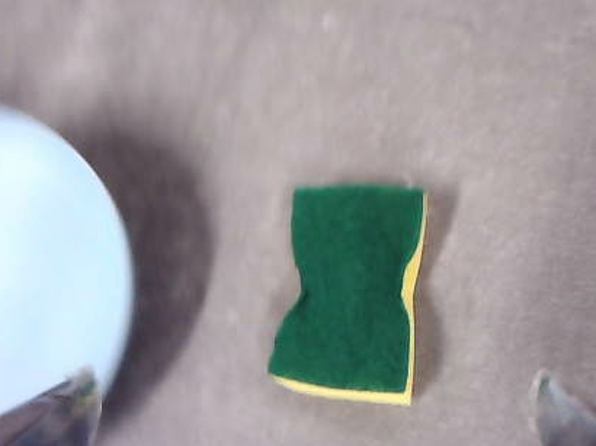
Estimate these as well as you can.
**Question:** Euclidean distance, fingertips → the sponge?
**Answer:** 16.1 centimetres

